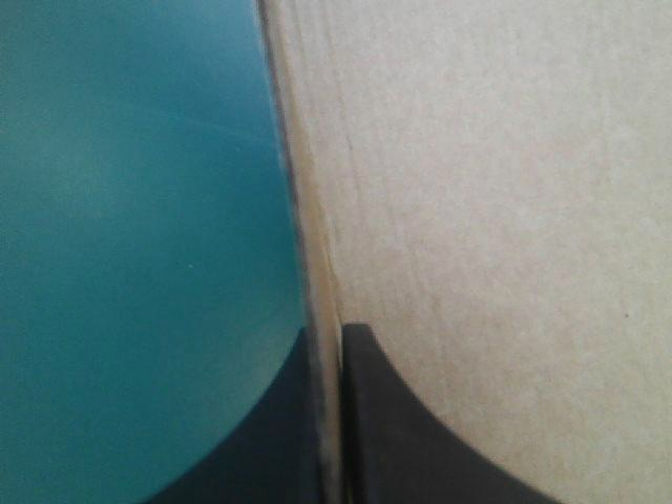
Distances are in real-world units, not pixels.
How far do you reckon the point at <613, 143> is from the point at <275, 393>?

5.9 inches

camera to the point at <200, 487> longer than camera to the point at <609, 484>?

No

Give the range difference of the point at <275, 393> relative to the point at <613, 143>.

-3.6 inches

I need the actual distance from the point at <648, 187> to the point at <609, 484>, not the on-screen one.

4.2 inches

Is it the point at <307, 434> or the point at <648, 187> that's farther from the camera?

The point at <648, 187>

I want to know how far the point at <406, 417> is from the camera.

3.1 inches

